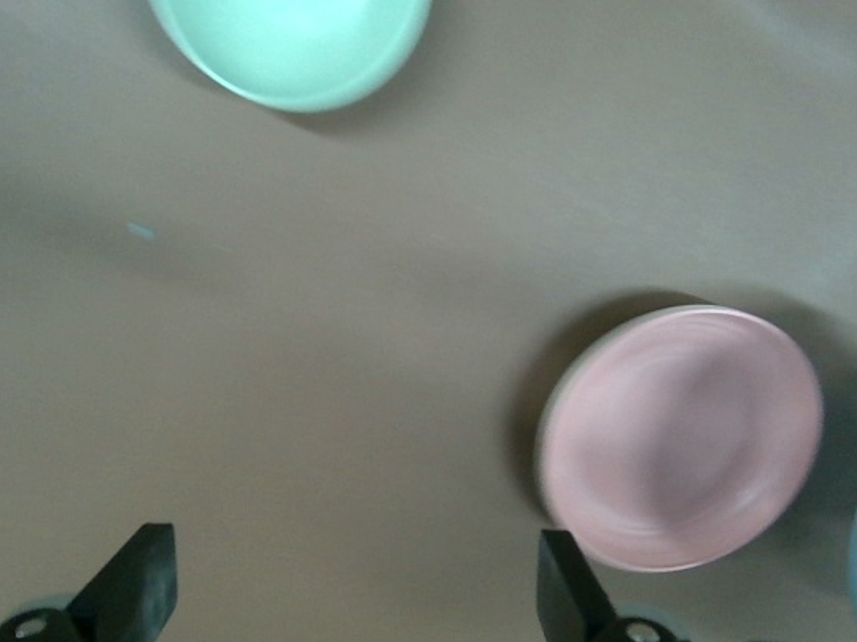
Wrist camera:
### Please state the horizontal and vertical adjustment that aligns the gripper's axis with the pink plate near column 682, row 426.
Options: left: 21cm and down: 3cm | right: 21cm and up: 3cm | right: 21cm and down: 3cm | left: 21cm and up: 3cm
right: 21cm and down: 3cm

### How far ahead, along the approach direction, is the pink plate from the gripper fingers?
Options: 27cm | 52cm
27cm

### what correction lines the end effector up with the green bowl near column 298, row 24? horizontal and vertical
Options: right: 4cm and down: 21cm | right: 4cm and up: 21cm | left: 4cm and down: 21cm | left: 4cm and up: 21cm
left: 4cm and up: 21cm

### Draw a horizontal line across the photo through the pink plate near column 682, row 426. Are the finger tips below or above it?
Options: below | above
below

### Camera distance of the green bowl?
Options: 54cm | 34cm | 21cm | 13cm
34cm

